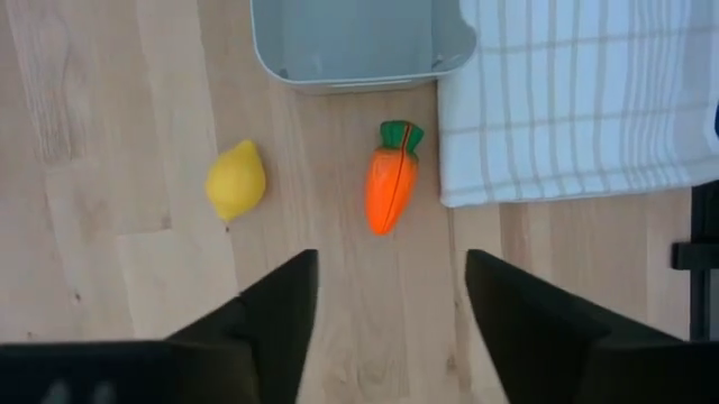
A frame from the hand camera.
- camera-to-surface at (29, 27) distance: 275 mm.
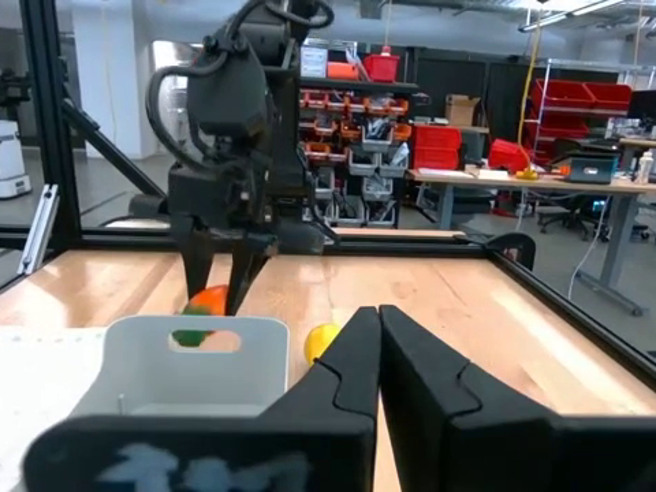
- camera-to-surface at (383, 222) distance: 2530 mm.
